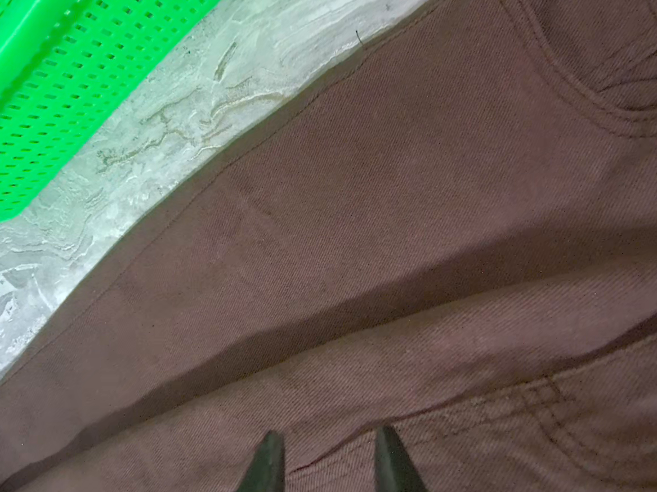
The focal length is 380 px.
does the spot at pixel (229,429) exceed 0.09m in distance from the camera Yep
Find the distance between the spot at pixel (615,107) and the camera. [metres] 0.153m
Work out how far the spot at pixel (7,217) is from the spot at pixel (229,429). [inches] 8.4in
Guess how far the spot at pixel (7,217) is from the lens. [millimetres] 259mm
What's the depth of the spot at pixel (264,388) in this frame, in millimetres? 185mm
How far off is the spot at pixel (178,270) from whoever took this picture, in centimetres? 23.0cm
